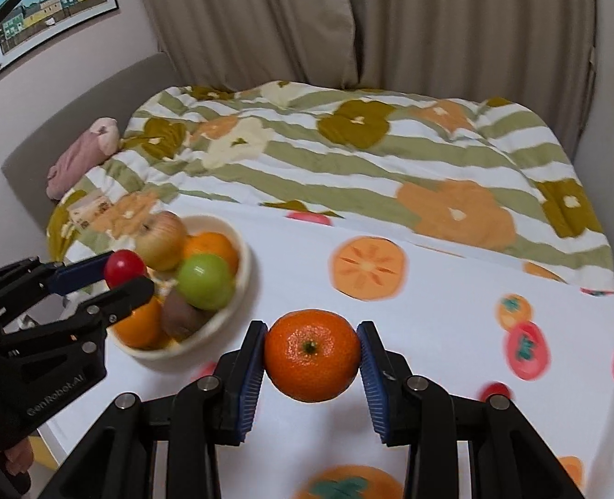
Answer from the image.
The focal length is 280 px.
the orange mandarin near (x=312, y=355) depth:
9.5 centimeters.
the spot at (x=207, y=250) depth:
28.1 centimeters.
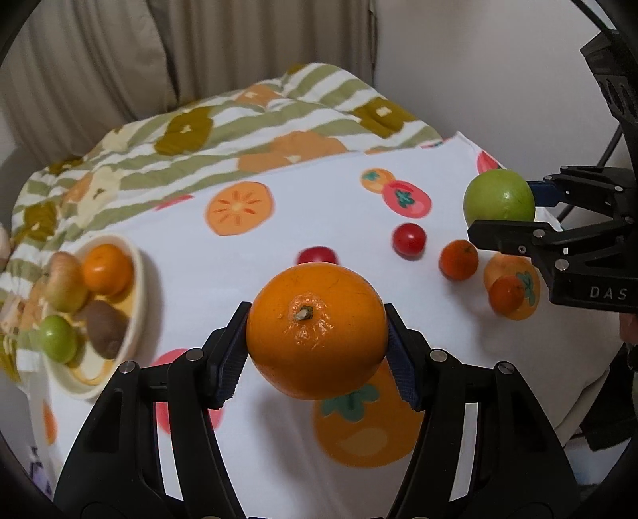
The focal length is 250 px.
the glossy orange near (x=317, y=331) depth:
8.0 centimeters.
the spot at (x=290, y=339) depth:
7.9 centimeters.
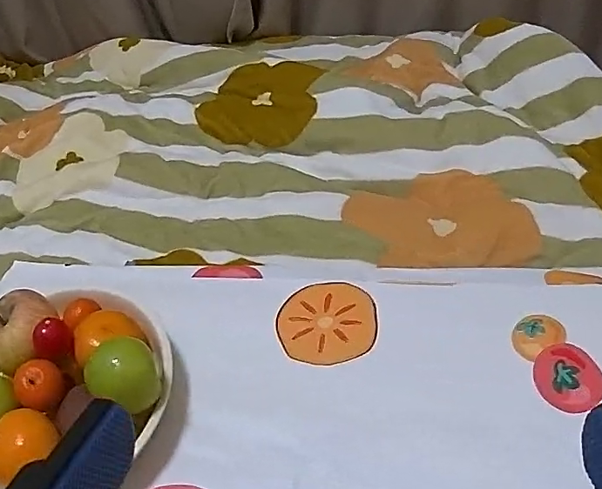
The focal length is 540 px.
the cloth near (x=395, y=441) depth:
34.3 centimeters.
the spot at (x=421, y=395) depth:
36.7 centimeters.
